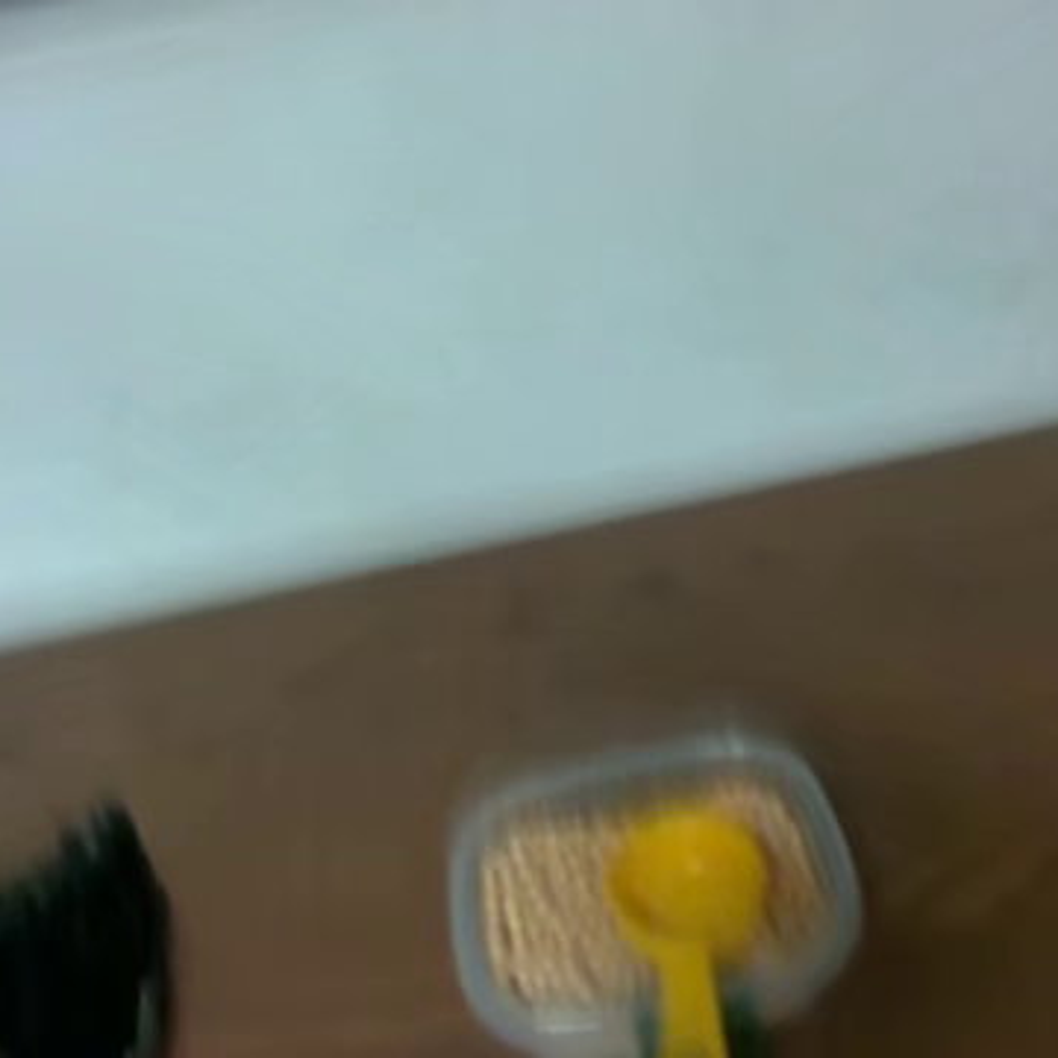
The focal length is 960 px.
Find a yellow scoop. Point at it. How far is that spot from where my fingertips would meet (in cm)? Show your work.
Where the fingertips would meet: at (591, 874), depth ≈ 9.5 cm
Yellow scoop: at (692, 865), depth ≈ 39.2 cm
Forward = object depth - fingertip depth = 39.2 - 9.5 = 29.7 cm
Right of the fingertips ≈ 4.1 cm
Down from the fingertips ≈ 10.6 cm
Distance = sqrt(forward^2 + right^2 + down^2) = sqrt(29.7^2 + 4.1^2 + 10.6^2) = 31.8 cm
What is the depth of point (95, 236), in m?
0.529
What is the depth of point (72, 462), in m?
0.607
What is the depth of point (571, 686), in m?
0.557
